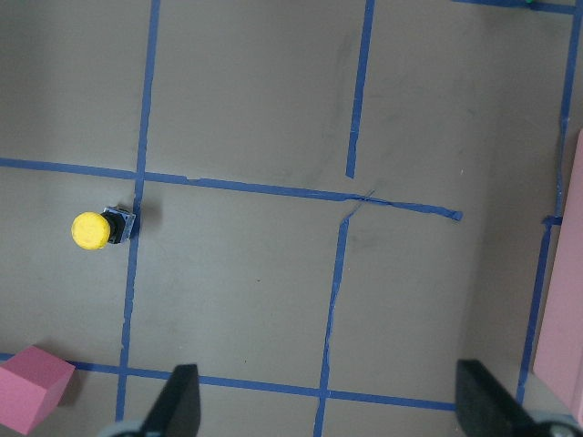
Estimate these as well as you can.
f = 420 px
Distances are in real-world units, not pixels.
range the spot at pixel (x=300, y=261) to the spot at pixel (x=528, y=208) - 27.4 centimeters
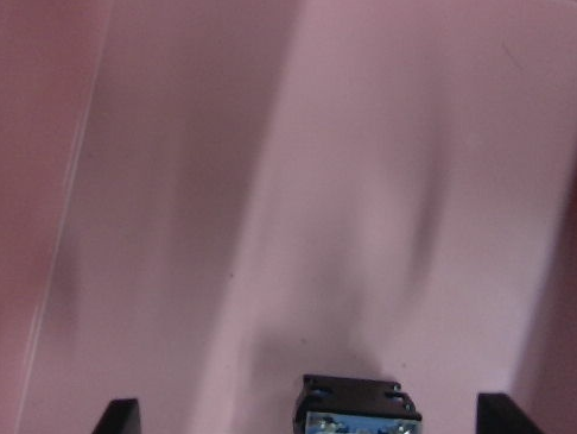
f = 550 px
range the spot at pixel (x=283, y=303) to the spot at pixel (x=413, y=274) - 4.4 centimeters
